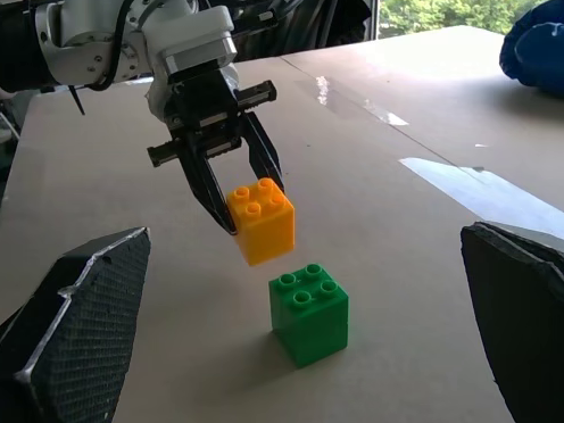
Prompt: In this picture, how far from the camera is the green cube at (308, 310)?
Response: 22.2 cm.

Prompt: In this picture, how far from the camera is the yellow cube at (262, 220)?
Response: 26.5 cm.

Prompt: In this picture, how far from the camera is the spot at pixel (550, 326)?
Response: 7.0 cm.

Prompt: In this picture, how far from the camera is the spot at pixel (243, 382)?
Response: 23.6 cm.

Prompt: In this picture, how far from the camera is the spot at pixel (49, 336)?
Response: 6.1 cm.

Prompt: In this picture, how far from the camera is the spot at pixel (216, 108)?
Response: 28.4 cm.

